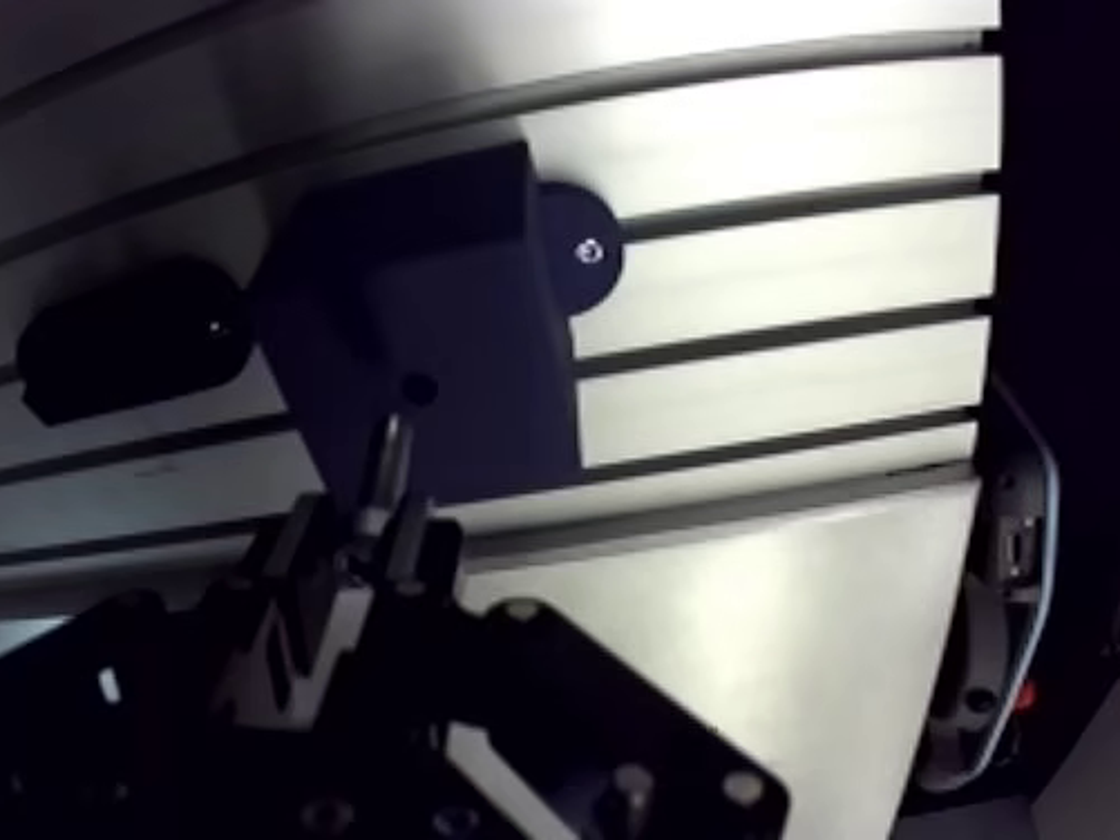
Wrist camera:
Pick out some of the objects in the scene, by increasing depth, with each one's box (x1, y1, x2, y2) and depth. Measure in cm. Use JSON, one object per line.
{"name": "black plastic part", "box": [250, 143, 581, 505], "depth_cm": 20.7}
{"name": "black plastic part", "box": [539, 183, 624, 315], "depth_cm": 25.9}
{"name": "black plastic part", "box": [16, 257, 253, 424], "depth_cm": 27.9}

